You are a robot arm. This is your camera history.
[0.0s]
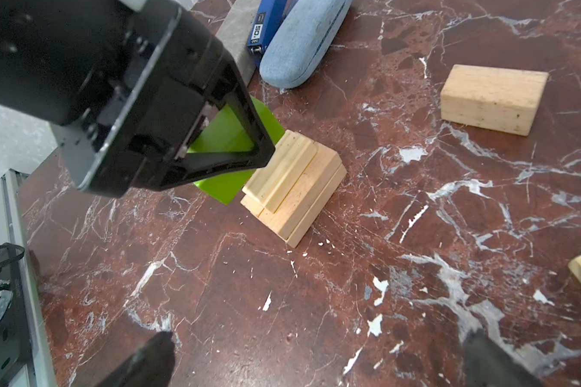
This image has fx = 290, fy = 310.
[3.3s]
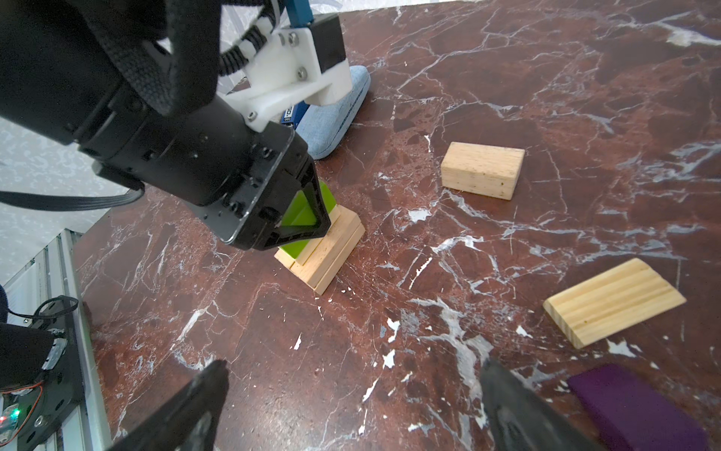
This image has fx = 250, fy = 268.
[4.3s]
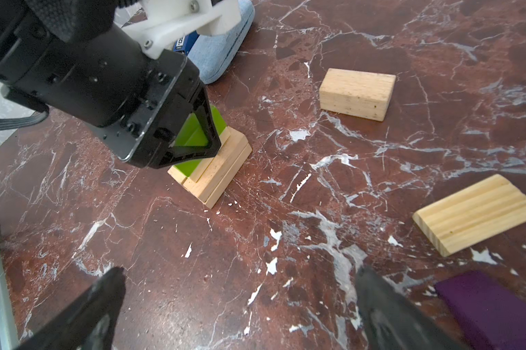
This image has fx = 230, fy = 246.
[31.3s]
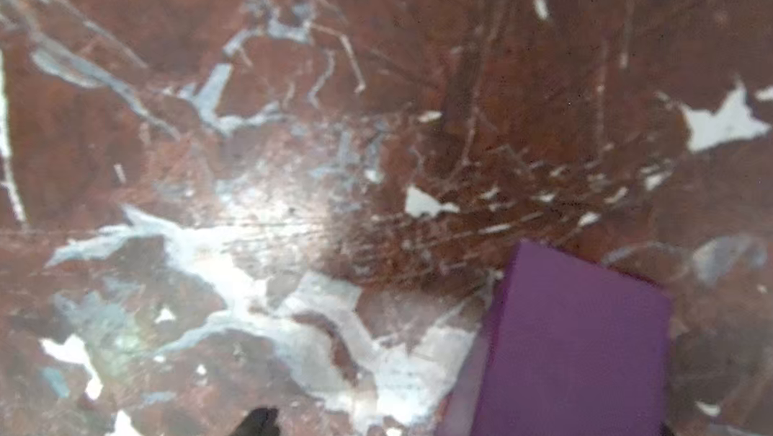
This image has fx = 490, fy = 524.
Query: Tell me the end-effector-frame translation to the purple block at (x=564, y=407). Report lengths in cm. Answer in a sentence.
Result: The fingertips need to go 2.0 centimetres right, 2.1 centimetres up and 1.1 centimetres back.
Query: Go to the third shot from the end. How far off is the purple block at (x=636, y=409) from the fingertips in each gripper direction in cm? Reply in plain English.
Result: 14.4 centimetres right, 4.5 centimetres down and 1.2 centimetres forward in the hand's frame.
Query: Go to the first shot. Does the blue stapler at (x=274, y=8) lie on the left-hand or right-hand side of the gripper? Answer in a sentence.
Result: The answer is left.
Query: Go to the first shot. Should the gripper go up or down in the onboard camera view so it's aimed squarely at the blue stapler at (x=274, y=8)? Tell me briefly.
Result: Up from the camera's view.
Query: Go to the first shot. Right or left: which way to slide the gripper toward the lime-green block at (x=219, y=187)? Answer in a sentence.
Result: It's left for the lime-green block at (x=219, y=187).
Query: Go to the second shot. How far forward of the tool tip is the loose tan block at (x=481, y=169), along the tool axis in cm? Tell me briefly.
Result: About 14.9 centimetres along the axis.
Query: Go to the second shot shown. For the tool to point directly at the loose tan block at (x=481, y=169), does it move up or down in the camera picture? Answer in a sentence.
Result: That's a move up.
